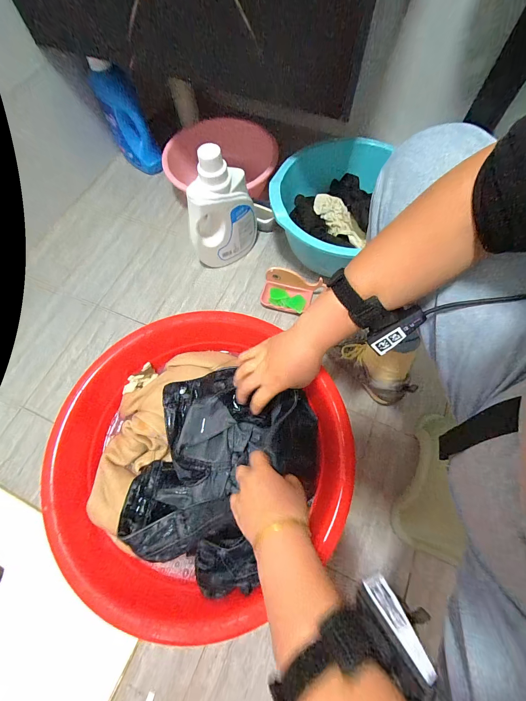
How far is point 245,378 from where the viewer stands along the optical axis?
415 millimetres

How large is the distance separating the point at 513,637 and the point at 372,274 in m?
0.34

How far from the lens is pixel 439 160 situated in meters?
0.30

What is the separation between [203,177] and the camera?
58.3 cm

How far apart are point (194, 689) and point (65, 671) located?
12.65 inches

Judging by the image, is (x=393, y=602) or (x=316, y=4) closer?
(x=393, y=602)

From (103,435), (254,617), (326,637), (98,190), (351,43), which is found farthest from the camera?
(98,190)

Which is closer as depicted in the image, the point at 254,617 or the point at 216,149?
the point at 254,617

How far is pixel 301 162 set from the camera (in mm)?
705

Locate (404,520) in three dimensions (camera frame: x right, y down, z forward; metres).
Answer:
(0.261, 0.313, 0.535)

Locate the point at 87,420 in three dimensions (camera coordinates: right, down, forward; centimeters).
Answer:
(-30.9, 12.4, 51.2)

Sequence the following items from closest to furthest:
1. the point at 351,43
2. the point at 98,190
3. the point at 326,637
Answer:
the point at 326,637, the point at 351,43, the point at 98,190

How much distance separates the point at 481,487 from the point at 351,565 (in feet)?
1.22

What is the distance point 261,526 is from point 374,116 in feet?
4.59

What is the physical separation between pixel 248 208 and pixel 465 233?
0.53 meters

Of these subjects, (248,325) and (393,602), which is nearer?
(393,602)

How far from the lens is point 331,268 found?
746 mm

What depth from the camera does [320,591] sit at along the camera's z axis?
9.36 inches

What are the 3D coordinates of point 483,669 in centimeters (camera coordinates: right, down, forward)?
(18.3, 26.6, 24.2)

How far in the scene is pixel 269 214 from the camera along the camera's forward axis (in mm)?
790

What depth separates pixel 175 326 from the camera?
54.1 cm

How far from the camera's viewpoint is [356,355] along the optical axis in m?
0.60

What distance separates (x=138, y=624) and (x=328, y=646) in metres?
0.30
